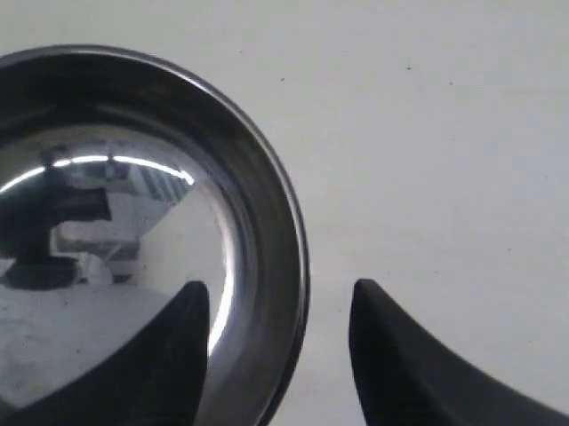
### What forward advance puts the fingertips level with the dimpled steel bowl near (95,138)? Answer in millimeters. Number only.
51

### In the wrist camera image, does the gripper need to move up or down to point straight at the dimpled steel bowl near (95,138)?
up

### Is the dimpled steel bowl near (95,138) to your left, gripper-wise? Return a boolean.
True

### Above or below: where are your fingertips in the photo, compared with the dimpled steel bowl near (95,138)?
Below

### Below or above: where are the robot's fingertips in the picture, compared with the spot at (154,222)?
Below

